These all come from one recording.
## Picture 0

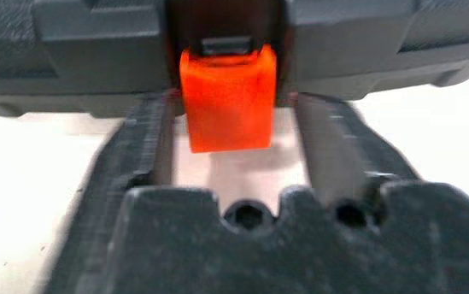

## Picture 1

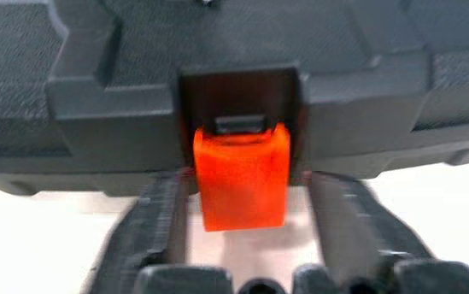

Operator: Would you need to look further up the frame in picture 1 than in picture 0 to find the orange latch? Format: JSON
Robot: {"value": "no"}
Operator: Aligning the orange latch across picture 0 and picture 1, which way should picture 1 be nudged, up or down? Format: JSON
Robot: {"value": "up"}
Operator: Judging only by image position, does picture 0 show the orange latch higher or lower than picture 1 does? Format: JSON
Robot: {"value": "higher"}
